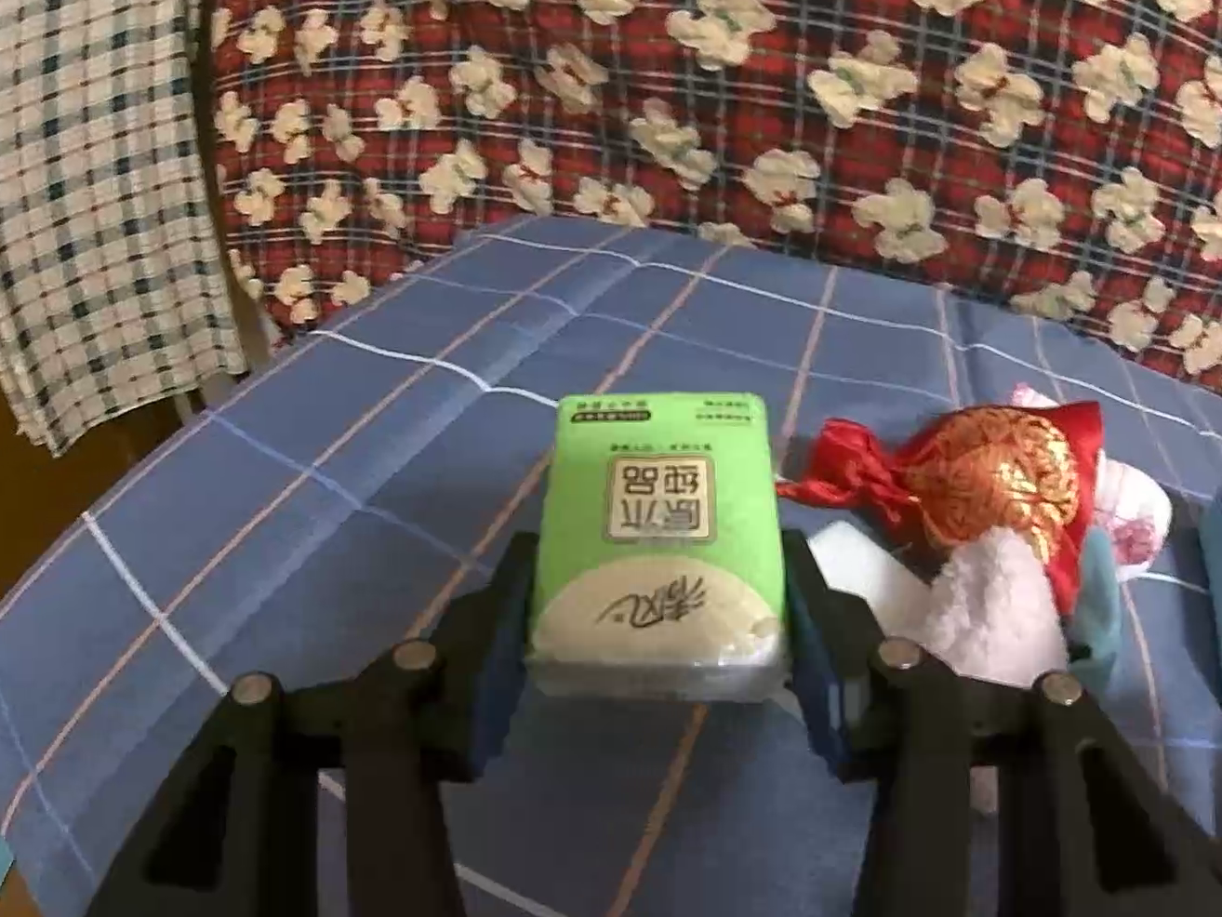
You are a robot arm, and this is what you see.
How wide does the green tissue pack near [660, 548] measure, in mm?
Around 47 millimetres
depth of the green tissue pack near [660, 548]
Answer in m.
Around 0.106 metres
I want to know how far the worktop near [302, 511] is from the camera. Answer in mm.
Around 192 millimetres
